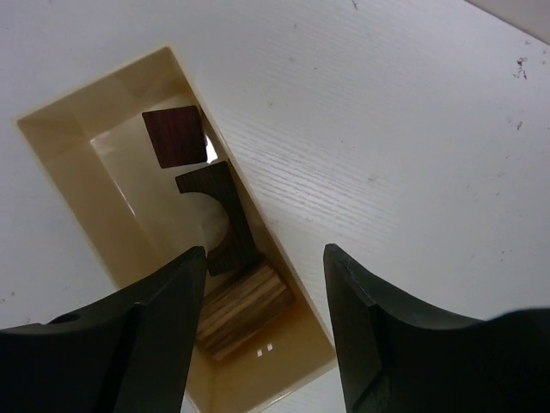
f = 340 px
<question>Is it the wood blocks near (235,237) or the spot at (154,359) that's closer to the camera? Answer in JSON.</question>
<answer>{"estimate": "spot at (154,359)"}</answer>
<question>Farther one, the cream box near (77,129) or the spot at (339,172)? Answer in JSON.</question>
<answer>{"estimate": "spot at (339,172)"}</answer>
<question>Of the spot at (438,118) and the spot at (44,71), which one is farther from the camera? Answer in JSON.</question>
<answer>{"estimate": "spot at (438,118)"}</answer>
<question>how far away is the spot at (314,17) from the camera in this shot
(in centimeters) Answer in JSON.</question>
<answer>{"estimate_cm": 22.0}</answer>
